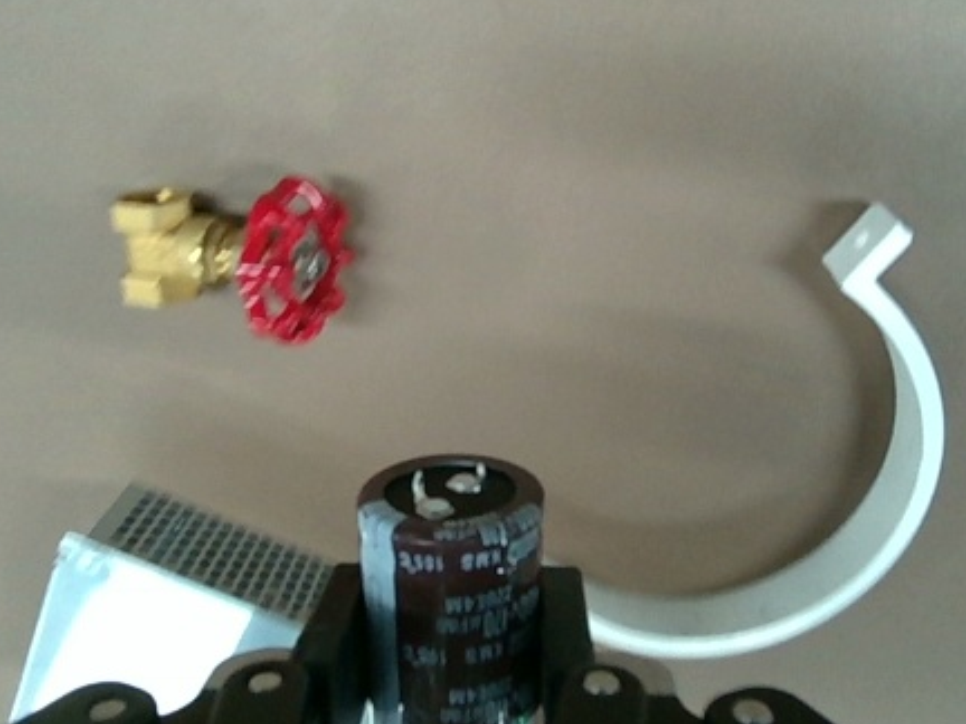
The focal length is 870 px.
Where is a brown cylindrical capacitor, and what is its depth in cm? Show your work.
Location: (448, 526)
Endpoints: (370, 620), (537, 620)
Apparent size = 537 - 370 = 167 px
Physical size ≈ 2.6 cm
Depth = focal length * physical size / apparent size = 870 * 2.6 / 167 = 13.5 cm
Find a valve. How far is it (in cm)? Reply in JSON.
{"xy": [285, 258], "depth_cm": 25.5}
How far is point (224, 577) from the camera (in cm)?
31.2
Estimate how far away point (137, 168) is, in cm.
28.8
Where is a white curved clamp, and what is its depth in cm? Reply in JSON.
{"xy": [765, 611], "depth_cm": 31.8}
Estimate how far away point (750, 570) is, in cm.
33.3
